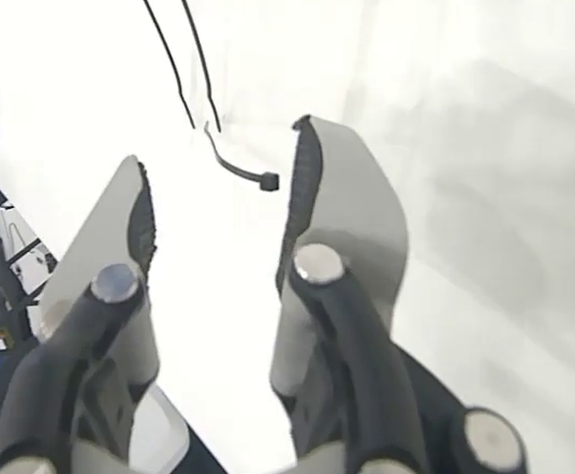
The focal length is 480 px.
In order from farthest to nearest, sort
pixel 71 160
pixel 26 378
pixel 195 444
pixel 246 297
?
1. pixel 195 444
2. pixel 71 160
3. pixel 246 297
4. pixel 26 378

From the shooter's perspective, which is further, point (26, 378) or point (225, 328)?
point (225, 328)

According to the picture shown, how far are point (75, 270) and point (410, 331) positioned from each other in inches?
4.35

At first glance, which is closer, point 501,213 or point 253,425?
point 501,213

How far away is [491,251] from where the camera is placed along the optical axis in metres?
0.134

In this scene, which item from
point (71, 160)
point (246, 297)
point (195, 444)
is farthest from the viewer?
point (195, 444)

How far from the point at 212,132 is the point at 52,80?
0.228 metres

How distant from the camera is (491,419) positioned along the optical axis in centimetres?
7.6

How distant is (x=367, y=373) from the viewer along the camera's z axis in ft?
0.245

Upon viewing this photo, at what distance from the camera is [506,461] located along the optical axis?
7.2 centimetres

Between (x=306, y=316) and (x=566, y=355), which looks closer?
(x=306, y=316)

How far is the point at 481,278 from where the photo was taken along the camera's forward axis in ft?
0.456

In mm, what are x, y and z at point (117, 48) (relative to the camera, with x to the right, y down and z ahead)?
(-102, -113, 263)

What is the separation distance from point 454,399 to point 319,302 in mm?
24

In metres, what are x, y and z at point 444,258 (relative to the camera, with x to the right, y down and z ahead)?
(0.045, 0.005, 0.146)

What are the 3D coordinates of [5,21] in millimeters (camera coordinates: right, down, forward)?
(-266, -202, 400)

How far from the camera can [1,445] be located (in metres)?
0.066

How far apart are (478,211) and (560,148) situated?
1.05 inches

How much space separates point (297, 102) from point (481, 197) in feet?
0.236

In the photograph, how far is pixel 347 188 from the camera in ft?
0.326

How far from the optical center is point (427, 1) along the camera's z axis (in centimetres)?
12.1

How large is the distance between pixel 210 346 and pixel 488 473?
0.722ft

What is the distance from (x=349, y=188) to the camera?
0.100m
